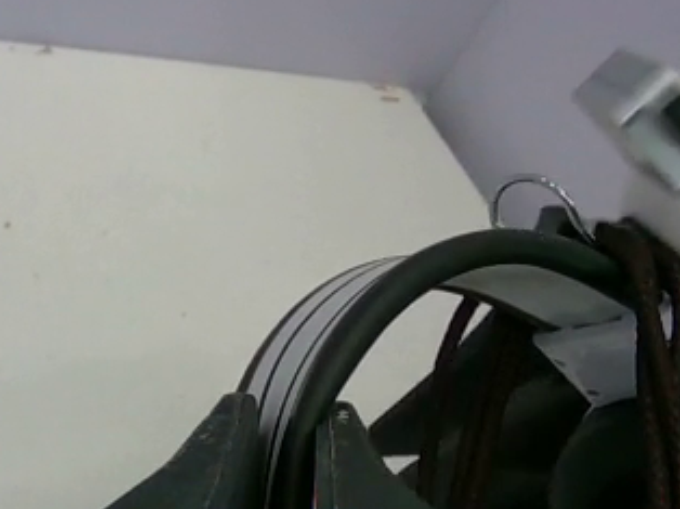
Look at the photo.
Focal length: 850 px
Ranking the spot at pixel x=354, y=152 and the spot at pixel x=100, y=135 by distance from the camera, which comes out farther?

the spot at pixel x=354, y=152

camera to the spot at pixel x=369, y=410 distance pls
Measure in m.

0.641 m

Looking at this photo, what's the depth of the spot at pixel x=559, y=284 (m)?

0.194 m

